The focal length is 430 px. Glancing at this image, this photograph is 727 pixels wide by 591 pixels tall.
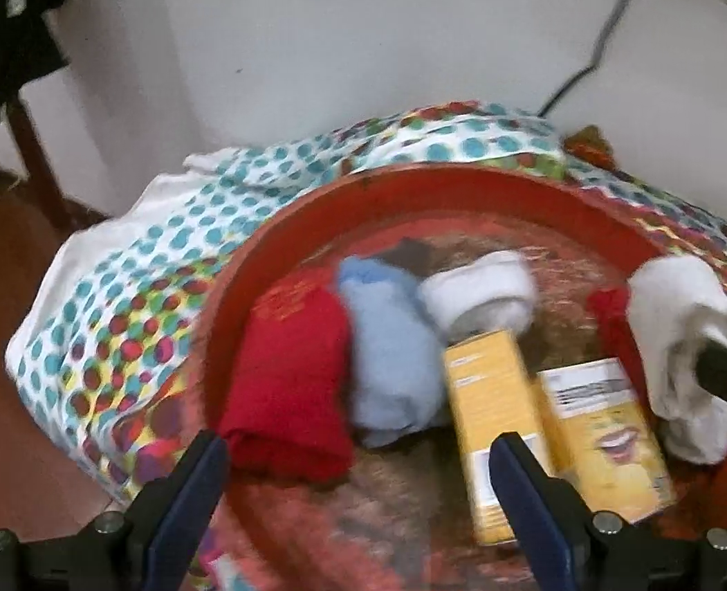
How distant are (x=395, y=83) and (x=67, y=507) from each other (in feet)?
3.299

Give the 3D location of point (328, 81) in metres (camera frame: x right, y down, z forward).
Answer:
(-0.045, -0.286, 0.517)

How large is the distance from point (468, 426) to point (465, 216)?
0.192 meters

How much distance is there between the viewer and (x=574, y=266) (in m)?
0.282

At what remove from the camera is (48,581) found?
49 mm

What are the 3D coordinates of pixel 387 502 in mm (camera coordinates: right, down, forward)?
(11, 91, 173)

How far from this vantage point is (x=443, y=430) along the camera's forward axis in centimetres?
19.8

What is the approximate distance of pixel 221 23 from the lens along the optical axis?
1.692 ft

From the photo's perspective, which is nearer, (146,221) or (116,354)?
(116,354)

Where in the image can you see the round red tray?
(503, 187)

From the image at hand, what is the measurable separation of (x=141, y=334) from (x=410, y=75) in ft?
1.348

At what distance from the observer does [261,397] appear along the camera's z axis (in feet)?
0.508

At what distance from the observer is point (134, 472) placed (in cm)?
17.8

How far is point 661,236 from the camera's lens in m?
0.320

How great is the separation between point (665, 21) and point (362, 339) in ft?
1.388

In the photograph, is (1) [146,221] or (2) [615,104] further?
(1) [146,221]

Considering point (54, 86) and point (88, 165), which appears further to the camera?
point (88, 165)

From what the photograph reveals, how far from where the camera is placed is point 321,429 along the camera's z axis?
0.158 metres
